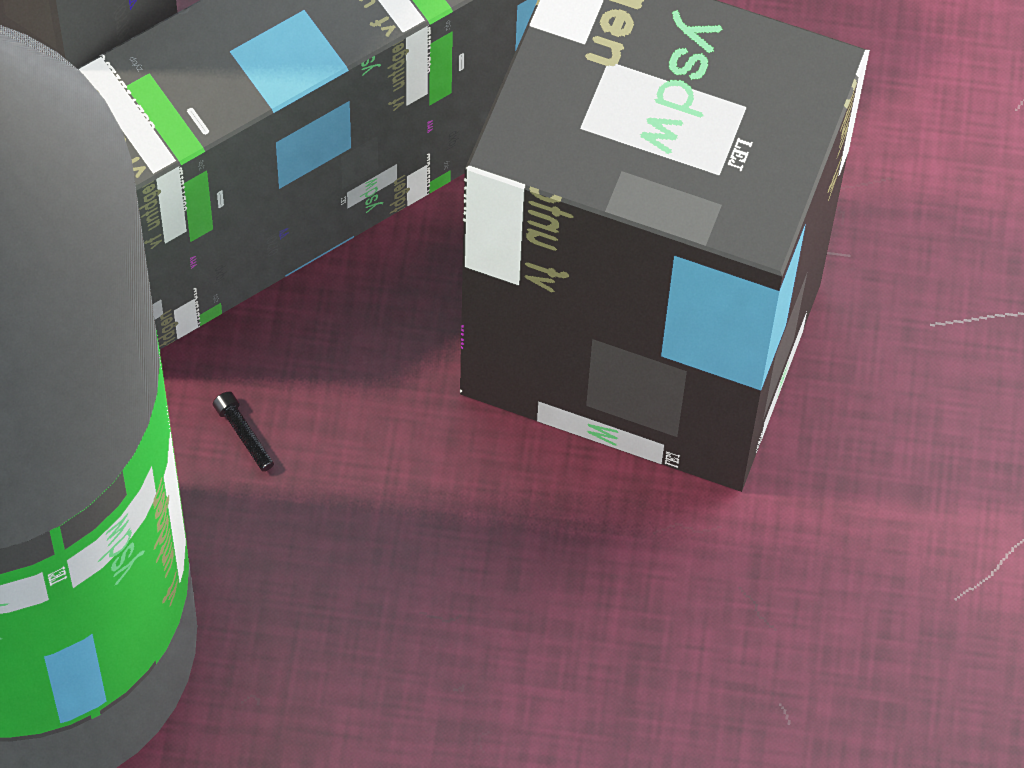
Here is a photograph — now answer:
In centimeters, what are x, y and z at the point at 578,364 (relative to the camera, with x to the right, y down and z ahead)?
(1.7, -0.5, 96.1)

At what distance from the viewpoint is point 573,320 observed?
941 mm

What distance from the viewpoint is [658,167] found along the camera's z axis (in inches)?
35.13

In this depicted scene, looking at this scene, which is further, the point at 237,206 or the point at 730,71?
the point at 237,206

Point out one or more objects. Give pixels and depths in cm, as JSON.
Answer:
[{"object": "box", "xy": [653, 223], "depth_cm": 88.6}]

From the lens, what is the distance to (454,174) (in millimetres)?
1028

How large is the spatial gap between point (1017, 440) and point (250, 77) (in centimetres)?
22.6

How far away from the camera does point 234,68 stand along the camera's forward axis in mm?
941

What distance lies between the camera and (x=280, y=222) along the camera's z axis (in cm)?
98.9

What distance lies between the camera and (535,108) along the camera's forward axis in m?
0.898

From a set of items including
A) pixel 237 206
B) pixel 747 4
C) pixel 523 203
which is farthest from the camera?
pixel 747 4

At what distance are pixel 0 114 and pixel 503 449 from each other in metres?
0.298

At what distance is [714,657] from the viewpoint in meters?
0.974

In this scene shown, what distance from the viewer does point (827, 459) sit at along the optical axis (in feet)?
3.275

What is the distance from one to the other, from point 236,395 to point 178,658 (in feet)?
0.285

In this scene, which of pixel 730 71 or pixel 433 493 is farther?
pixel 433 493

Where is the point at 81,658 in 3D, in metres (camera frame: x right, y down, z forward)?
(-0.100, 0.064, 0.885)

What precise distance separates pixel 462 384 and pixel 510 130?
0.118 meters
